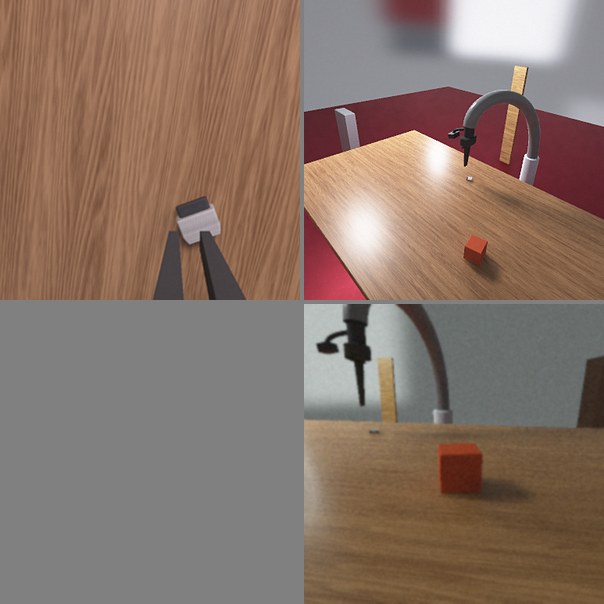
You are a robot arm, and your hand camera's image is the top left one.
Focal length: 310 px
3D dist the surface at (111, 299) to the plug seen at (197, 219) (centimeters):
9.8
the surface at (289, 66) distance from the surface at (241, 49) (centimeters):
3.5
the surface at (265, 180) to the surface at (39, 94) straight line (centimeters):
17.2
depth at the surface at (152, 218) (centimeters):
23.6
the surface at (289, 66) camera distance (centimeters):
21.0
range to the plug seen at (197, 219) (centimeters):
22.2
